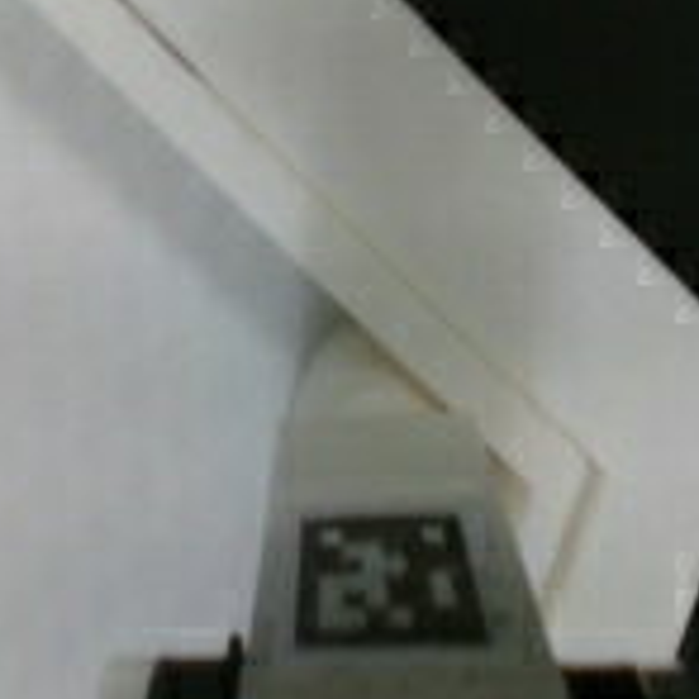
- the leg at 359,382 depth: 4.9 in.
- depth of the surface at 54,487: 5.7 in.
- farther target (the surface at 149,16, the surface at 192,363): The surface at 192,363.
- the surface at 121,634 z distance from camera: 5.8 in.
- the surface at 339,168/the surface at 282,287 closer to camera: The surface at 339,168.
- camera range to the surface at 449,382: 4.6 in.
